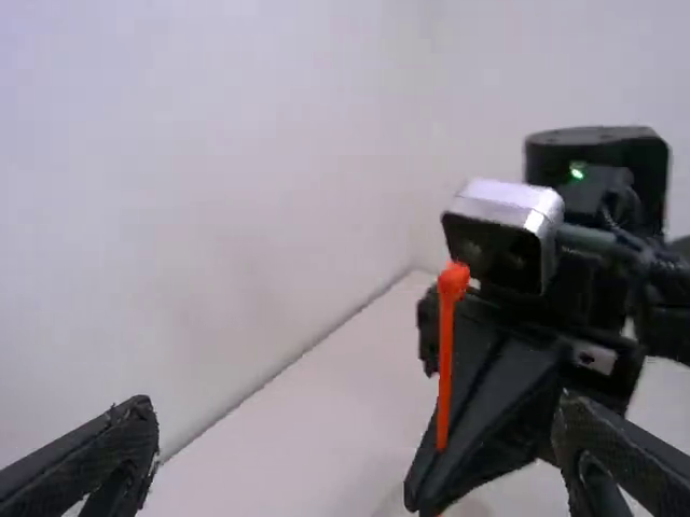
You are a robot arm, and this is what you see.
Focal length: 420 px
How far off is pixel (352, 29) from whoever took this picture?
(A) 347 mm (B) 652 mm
(B)
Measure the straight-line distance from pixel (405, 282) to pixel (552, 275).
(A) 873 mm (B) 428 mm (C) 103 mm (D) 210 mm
(A)
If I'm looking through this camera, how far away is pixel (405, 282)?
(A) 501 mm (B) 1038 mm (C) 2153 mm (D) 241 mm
(B)
